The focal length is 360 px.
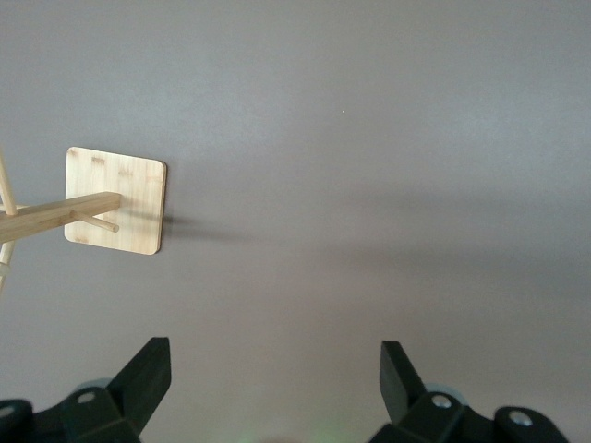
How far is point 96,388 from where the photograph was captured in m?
0.111

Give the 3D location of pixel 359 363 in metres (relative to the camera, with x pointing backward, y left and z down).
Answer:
(-0.641, -0.110, 0.247)

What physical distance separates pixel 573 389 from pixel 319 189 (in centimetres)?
58.1

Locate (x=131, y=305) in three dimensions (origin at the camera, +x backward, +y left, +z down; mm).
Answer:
(-635, 297, 144)

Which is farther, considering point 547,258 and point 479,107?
point 547,258

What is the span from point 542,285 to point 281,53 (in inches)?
22.82

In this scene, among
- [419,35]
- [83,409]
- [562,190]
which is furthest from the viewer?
[562,190]

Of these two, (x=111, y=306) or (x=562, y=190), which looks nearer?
(x=562, y=190)

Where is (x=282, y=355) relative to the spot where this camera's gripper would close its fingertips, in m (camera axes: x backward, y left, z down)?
(-0.479, 0.019, 0.173)

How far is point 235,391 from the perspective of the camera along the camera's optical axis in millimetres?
660

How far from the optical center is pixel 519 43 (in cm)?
53.8

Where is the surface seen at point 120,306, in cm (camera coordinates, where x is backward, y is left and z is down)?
(-63.6, 31.8, 14.6)

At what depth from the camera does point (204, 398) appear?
26.19 inches

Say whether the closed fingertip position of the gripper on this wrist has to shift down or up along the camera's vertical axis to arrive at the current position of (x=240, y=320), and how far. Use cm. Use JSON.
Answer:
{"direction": "down", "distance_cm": 10.7}

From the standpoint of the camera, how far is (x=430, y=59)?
21.48 inches

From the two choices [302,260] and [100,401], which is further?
[302,260]

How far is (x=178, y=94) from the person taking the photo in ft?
1.855

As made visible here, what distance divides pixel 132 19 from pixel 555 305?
83.7 centimetres

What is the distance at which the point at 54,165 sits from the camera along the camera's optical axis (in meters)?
0.592

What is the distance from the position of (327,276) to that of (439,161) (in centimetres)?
26.2

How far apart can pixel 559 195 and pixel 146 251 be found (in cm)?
69.0

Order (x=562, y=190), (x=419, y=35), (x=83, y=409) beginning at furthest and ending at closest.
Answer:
1. (x=562, y=190)
2. (x=419, y=35)
3. (x=83, y=409)

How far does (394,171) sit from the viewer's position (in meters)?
0.578

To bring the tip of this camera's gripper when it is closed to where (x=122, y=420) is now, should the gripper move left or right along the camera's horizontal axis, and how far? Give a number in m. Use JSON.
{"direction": "left", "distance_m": 0.034}

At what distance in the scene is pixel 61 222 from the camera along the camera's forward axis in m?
0.439

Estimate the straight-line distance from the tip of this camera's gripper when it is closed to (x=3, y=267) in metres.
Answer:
0.336

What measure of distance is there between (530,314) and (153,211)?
26.26 inches
